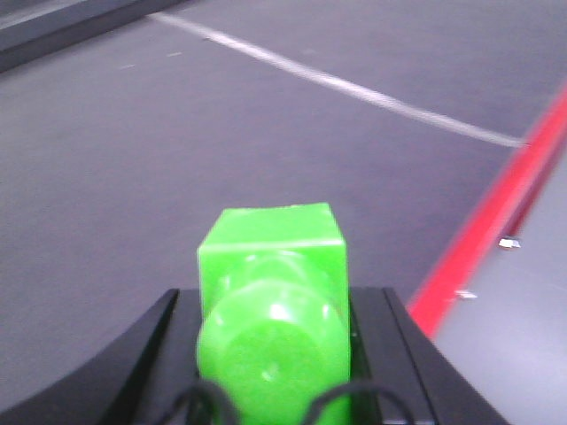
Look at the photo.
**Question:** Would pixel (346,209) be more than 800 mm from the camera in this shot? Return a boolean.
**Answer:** False

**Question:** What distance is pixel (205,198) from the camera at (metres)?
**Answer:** 0.624 m

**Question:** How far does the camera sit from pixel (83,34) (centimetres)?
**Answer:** 105.5 cm

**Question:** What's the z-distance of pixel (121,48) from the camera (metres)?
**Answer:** 1.025 m

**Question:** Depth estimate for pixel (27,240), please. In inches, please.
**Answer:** 23.0 in

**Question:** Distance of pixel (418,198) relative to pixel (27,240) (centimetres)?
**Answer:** 52.4 cm

